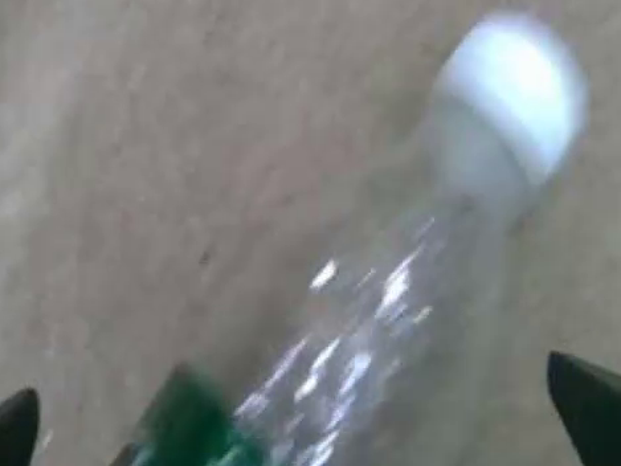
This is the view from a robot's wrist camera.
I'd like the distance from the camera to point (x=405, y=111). 18.6 centimetres
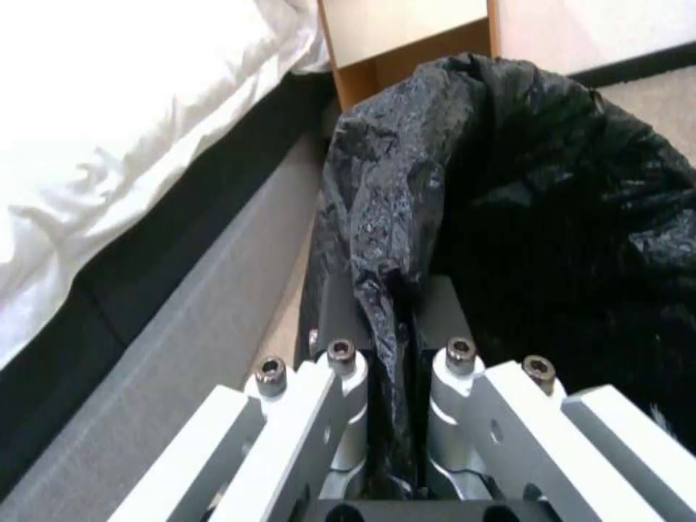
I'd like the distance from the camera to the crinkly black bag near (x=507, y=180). 17.9 centimetres
